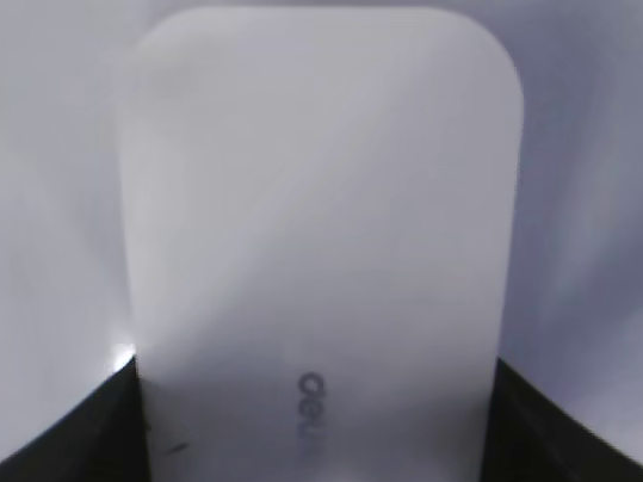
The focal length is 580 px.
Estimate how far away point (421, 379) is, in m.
0.102
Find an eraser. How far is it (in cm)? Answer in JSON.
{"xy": [321, 214], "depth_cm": 9.4}
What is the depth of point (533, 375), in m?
0.129
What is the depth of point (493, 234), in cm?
9.4
